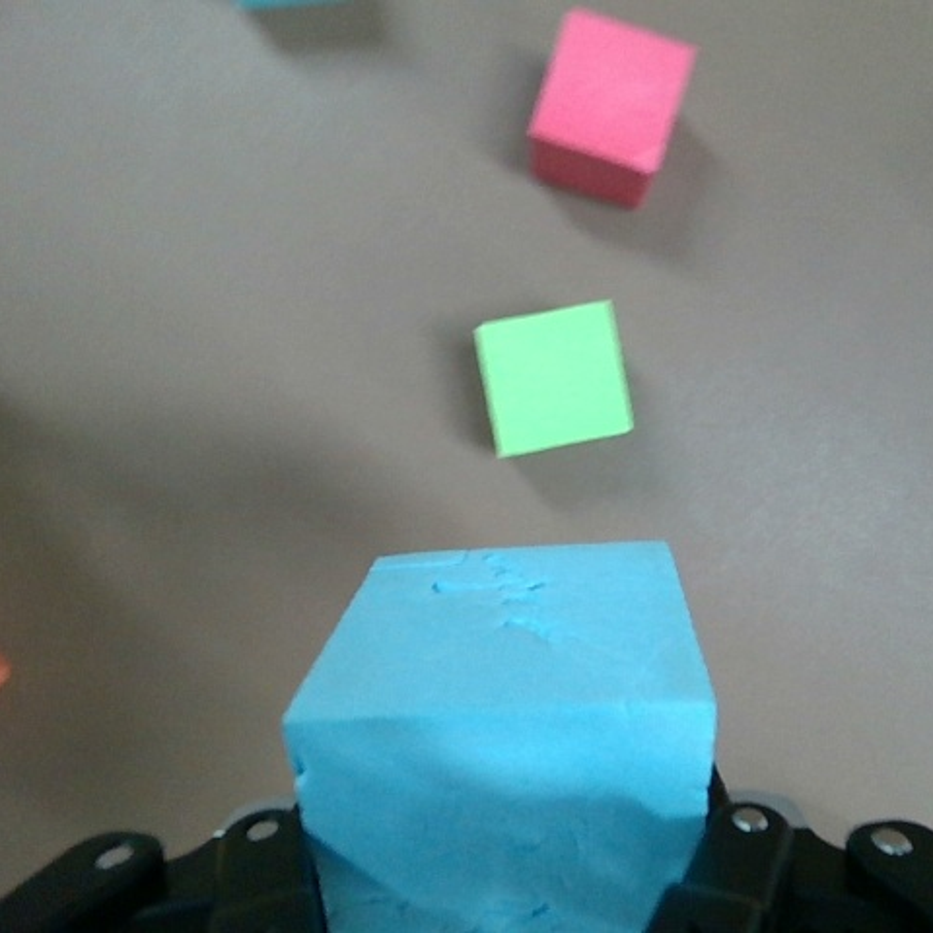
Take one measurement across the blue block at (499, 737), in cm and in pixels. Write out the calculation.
Actual size ≈ 6.0 cm
Edge pixels: (286, 737), (714, 737)
Apparent size = 714 - 286 = 428 px
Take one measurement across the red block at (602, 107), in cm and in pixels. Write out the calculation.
Actual size ≈ 6.0 cm
Edge pixels: (542, 88), (670, 129)
Apparent size = √((670 - 542)² + (129 - 88)²) = 134 px
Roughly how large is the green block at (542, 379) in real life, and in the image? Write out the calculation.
Actual size ≈ 6.2 cm
Edge pixels: (486, 391), (622, 364)
Apparent size = √((622 - 486)² + (391 - 364)²) = 139 px
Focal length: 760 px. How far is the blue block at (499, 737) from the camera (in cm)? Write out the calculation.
Distance = focal length × actual size / apparent size = 760 × 6.0 / 428 = 10.7 cm
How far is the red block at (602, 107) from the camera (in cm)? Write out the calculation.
Distance = focal length × actual size / apparent size = 760 × 6.0 / 134 = 34.0 cm
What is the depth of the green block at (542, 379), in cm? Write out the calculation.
Distance = focal length × actual size / apparent size = 760 × 6.2 / 139 = 33.9 cm
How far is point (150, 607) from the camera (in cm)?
39.2
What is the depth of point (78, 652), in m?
0.392
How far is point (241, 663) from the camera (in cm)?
39.6
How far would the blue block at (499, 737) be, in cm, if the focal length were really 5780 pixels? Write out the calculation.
Distance = focal length × actual size / apparent size = 5780 × 6.0 / 428 = 81.0 cm
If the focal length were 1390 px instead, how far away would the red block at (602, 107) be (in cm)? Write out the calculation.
Distance = focal length × actual size / apparent size = 1390 × 6.0 / 134 = 62.2 cm
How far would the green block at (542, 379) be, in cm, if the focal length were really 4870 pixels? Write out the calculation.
Distance = focal length × actual size / apparent size = 4870 × 6.2 / 139 = 217.2 cm
